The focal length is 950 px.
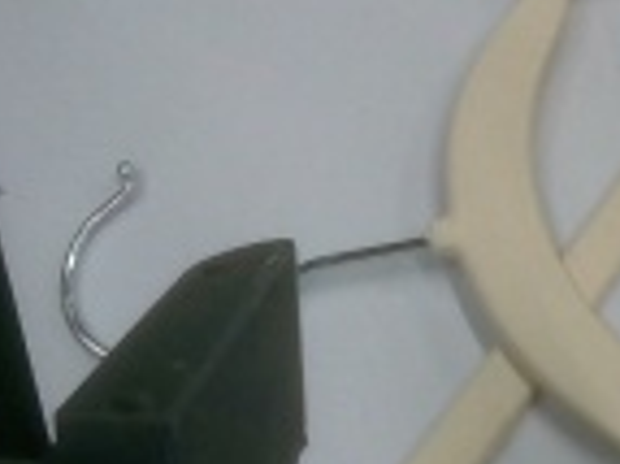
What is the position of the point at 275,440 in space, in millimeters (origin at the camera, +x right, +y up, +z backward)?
(-3, -20, -92)

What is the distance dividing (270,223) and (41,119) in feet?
0.21

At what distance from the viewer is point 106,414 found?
0.07 m

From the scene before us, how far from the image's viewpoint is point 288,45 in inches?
9.42

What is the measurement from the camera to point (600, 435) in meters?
0.18

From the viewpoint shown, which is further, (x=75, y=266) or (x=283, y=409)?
(x=75, y=266)

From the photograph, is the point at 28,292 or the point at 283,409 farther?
the point at 28,292

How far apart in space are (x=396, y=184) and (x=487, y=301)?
0.04m

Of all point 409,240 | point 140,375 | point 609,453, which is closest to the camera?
point 140,375

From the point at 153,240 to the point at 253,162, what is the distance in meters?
0.03

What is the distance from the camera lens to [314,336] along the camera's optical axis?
0.647 feet

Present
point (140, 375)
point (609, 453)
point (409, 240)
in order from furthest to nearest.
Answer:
point (409, 240) → point (609, 453) → point (140, 375)

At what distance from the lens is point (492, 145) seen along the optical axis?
0.21 meters

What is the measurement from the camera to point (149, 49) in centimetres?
24.5

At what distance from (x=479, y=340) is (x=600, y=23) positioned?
0.09 meters

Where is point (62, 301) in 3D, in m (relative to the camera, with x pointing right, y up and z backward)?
(-0.050, -0.015, -0.210)

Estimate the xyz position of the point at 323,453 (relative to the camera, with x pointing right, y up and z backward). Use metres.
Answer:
(0.003, -0.042, -0.184)

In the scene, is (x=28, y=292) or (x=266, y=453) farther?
(x=28, y=292)

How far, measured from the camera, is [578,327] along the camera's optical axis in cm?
18.6

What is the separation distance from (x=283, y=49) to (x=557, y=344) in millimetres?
103

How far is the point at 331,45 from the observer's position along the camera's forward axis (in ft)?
0.78

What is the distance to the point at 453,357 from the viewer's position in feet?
0.62
